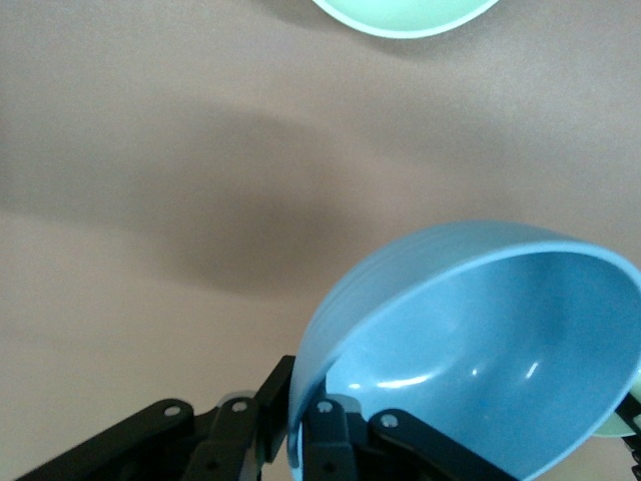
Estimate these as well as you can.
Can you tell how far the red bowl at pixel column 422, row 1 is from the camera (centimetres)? Not in frame.
